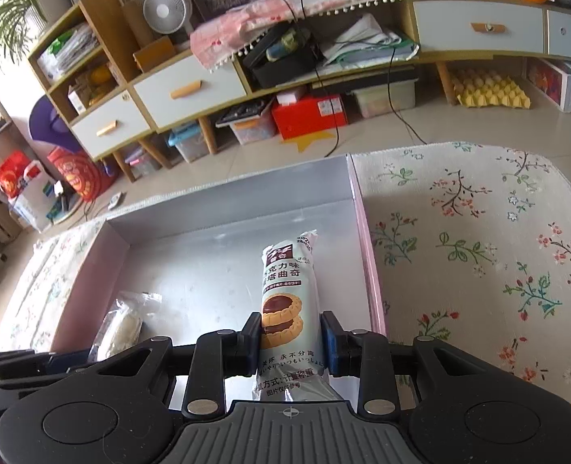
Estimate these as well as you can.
Query: Taking depth into account, what's the distance between pixel 164,246 and pixel 131,85? I need it in cm.
Result: about 86.5 centimeters
Query: Is the camera closer to pixel 164,246 than to pixel 131,85? Return a boolean.
Result: true
Query: What's the distance from my viewpoint to pixel 67,60? I need it in cm.
Result: about 74.0 centimeters
Query: Is pixel 354,209 more than 10 centimeters from where the picture was taken? Return a boolean.
Result: true
Query: Determine whether pixel 506,404 is located at a distance greater than 8 centimeters from the camera. Return a boolean.
Result: false
Query: If I drew a straight line from pixel 291,99 to pixel 67,60, how long would it be? I need it in cm.
Result: about 83.8 centimeters
Query: In the actual world, pixel 506,404 is how far from pixel 354,209? I need it in cm.
Result: about 19.7 centimeters
Query: Tell me the distance between the camera and pixel 291,99. I need it in cm.
Result: about 89.2 centimeters
